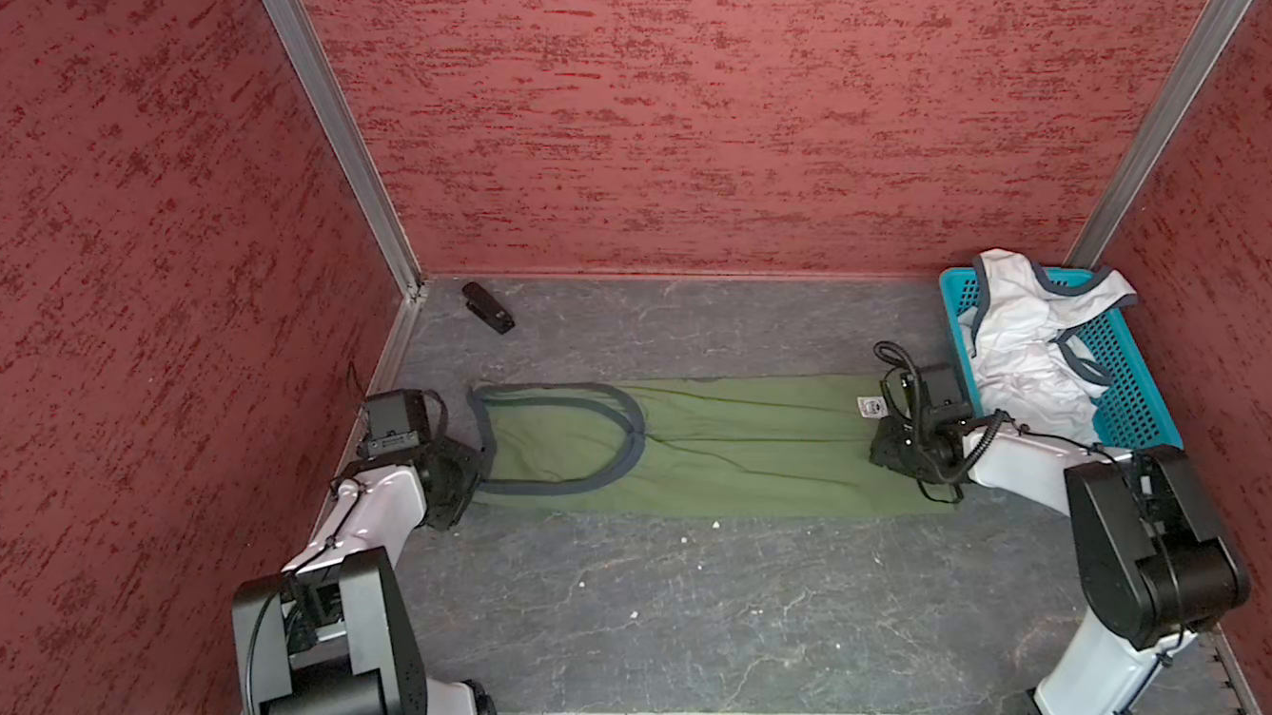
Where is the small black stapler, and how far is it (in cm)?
(477, 298), 117.1 cm
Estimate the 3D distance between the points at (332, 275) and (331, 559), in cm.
68.4
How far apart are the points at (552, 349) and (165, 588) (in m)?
0.580
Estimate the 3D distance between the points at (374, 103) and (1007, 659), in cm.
113.9
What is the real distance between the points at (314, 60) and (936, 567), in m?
1.074
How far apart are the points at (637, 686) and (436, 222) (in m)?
0.809
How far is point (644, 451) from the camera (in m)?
0.994
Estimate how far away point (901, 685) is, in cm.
81.8
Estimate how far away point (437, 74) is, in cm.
97.2
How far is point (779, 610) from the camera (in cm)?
87.0
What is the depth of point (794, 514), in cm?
95.3
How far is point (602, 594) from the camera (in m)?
0.881
